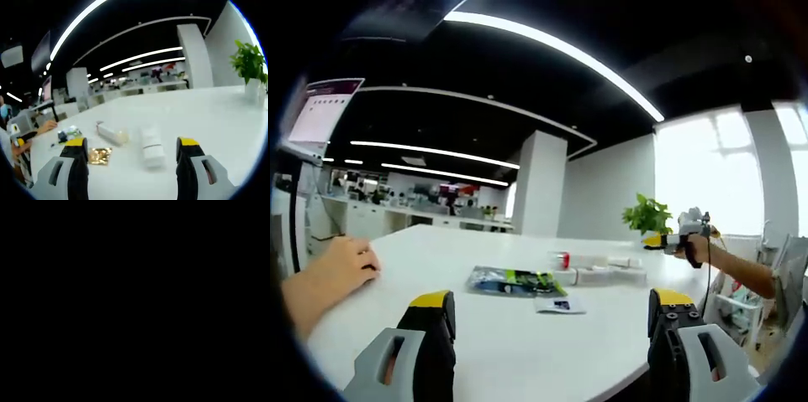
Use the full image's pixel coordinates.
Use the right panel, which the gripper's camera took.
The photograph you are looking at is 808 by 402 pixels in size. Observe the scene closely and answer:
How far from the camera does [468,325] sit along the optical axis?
0.140 metres

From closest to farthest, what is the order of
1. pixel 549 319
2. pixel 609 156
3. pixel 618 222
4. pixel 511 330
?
pixel 511 330, pixel 549 319, pixel 618 222, pixel 609 156

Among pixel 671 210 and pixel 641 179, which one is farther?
pixel 641 179

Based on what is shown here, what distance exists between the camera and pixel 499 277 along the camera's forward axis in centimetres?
29.0

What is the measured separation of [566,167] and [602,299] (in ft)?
15.235

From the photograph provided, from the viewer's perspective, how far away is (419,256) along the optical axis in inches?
12.48

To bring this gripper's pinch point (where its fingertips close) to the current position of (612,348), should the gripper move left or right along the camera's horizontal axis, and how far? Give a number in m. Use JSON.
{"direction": "right", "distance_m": 0.065}

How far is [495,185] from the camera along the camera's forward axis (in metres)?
5.227

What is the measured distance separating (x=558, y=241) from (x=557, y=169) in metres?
2.396

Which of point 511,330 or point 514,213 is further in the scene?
point 514,213

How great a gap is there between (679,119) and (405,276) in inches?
127.45

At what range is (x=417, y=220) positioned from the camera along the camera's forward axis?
7.640 feet

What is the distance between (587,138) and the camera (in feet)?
10.854

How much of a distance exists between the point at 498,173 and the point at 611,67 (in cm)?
442.5

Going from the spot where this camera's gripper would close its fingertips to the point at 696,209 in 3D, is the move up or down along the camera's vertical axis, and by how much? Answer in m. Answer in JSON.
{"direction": "up", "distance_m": 0.058}

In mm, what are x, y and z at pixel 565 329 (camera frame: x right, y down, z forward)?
(19, 127, 161)

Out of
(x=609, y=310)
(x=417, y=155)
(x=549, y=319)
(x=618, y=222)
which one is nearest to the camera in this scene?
(x=549, y=319)

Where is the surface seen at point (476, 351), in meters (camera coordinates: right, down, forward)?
(-0.059, 0.115, 0.104)

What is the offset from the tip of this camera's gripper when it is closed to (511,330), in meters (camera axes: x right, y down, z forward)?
(-0.035, 0.070, 0.024)

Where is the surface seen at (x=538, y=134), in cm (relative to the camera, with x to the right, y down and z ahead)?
(-17.3, -147.0, 315.1)

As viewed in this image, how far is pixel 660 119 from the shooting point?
77.66 inches

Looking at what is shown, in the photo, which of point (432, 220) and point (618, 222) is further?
point (618, 222)

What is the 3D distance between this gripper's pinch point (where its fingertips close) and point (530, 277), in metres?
0.212

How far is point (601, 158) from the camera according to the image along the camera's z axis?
3.532 metres

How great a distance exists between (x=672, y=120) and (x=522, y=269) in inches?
120.34

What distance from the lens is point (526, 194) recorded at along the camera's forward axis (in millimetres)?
3048

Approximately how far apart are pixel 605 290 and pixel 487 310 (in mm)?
214
